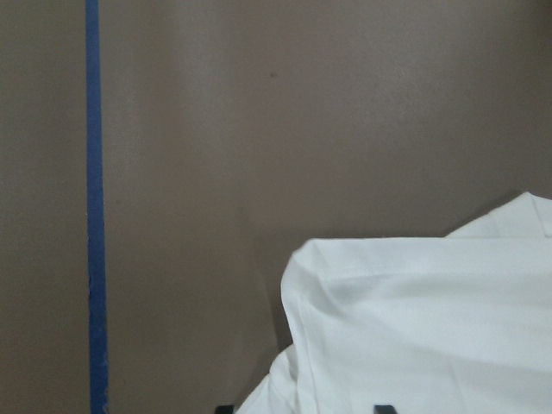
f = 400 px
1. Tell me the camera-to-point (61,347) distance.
Roughly 22.4cm.
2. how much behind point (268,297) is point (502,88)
Around 4.6cm deeper.
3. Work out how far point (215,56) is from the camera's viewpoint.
Close to 27.7cm.
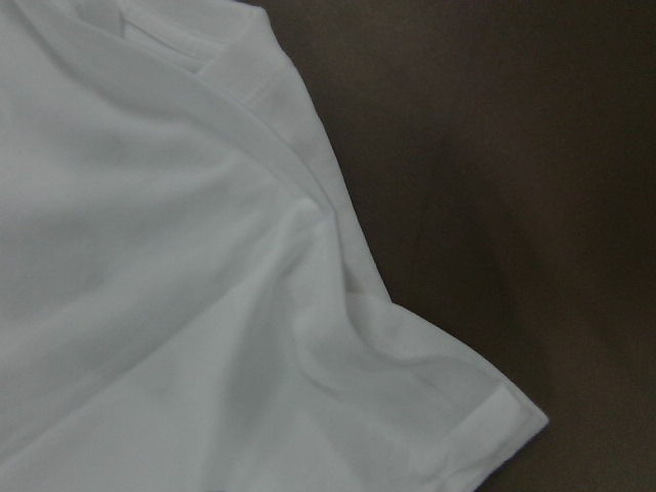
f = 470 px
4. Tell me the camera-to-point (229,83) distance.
Roughly 20.0cm.
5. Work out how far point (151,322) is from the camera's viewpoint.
Close to 20.4cm.
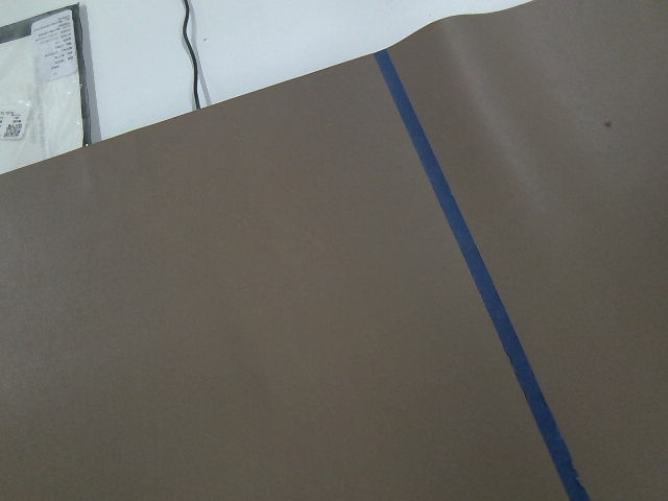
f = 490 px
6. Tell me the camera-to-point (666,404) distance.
Roughly 26.8cm.
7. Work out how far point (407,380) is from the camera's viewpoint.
Close to 28.5cm.
